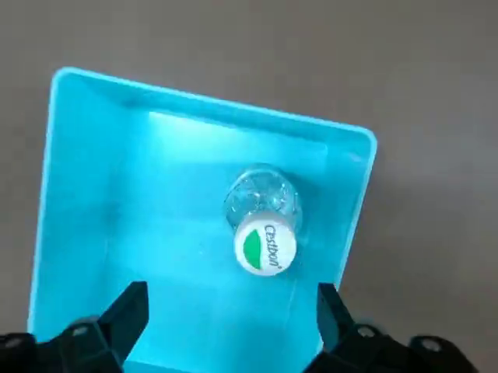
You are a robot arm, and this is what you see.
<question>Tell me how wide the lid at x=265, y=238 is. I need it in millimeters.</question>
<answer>31 millimeters</answer>
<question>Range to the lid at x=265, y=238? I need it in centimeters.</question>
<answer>14.8 centimeters</answer>
